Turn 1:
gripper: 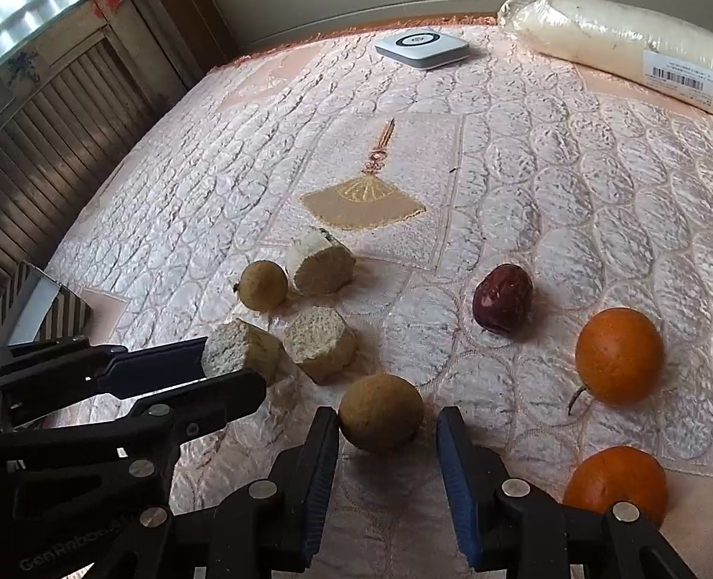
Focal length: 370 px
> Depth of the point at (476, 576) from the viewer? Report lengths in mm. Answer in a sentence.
I'd say 88 mm.
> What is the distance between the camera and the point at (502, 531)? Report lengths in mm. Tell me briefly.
Maybe 60 mm.
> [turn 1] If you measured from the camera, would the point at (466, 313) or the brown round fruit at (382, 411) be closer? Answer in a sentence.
Pretty sure it's the brown round fruit at (382, 411).
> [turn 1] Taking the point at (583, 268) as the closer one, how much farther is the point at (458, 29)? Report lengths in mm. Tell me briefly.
198 mm farther.
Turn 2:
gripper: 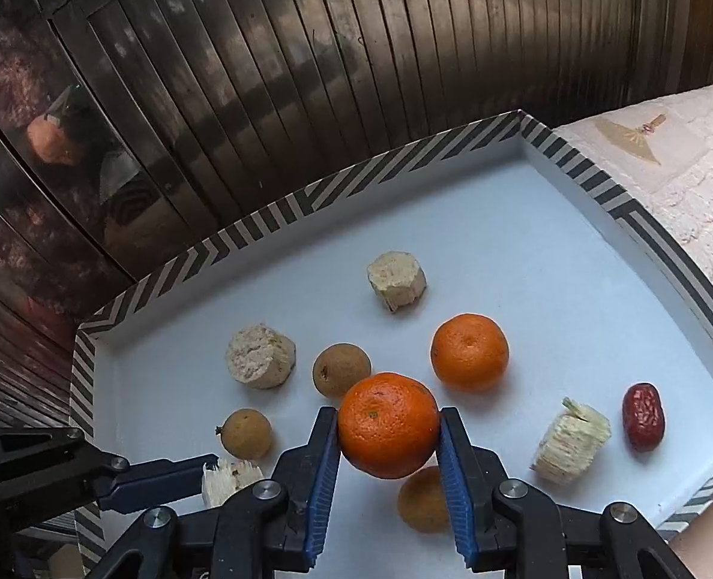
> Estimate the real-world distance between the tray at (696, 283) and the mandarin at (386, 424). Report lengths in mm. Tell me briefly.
Around 153 mm, point to point.
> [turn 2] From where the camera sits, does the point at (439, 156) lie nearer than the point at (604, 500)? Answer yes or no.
no
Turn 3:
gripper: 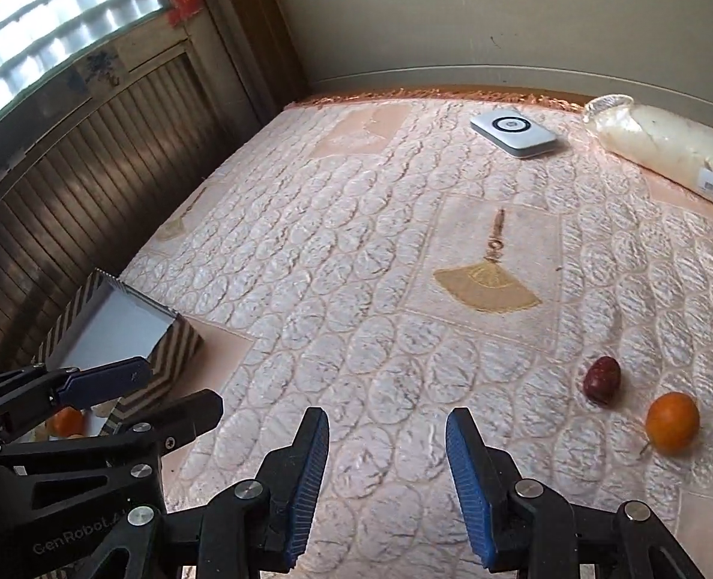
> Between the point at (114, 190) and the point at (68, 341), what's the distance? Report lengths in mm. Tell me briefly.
roughly 262 mm
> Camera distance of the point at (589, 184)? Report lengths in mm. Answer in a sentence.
I'd say 280 mm.
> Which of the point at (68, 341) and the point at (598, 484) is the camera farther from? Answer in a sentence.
The point at (68, 341) is deeper.
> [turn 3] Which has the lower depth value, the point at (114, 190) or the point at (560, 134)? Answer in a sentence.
The point at (560, 134) is closest.
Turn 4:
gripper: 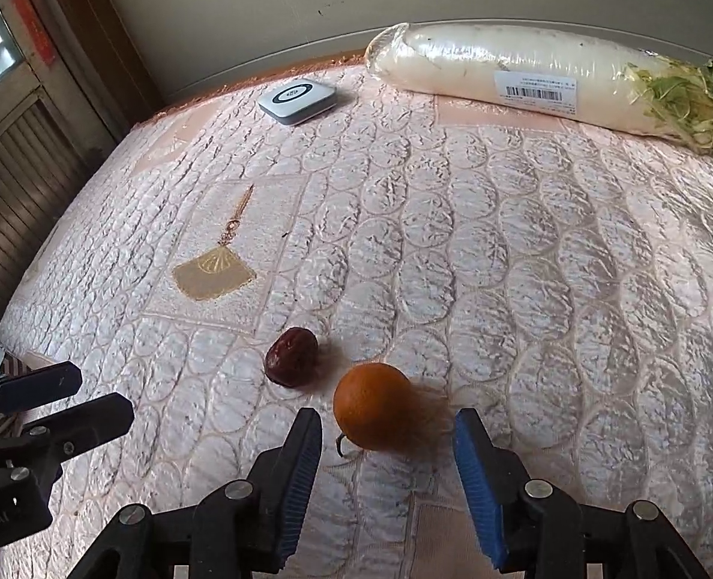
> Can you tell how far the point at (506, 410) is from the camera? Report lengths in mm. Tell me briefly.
Estimated at 132 mm.
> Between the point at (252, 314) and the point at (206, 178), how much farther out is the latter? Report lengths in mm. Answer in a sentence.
The point at (206, 178) sits 114 mm further back.
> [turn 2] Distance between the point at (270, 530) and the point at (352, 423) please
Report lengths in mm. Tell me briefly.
roughly 46 mm
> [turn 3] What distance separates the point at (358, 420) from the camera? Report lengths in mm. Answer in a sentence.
It's roughly 206 mm from the lens.
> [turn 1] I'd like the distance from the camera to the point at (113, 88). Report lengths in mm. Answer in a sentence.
The depth is 491 mm.
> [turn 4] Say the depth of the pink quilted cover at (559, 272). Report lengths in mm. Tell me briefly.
Estimated at 162 mm.
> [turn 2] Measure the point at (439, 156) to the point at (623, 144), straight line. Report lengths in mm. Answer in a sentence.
The distance is about 160 mm.
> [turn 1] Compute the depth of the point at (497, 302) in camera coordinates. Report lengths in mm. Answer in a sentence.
I'd estimate 126 mm.
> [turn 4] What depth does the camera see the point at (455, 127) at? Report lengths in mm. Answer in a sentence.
I'd say 254 mm.
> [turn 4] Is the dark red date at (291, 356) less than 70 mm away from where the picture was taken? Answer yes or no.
no
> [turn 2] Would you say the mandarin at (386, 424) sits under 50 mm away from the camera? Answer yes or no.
no
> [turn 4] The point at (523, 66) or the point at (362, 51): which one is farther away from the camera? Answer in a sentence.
It would be the point at (362, 51).
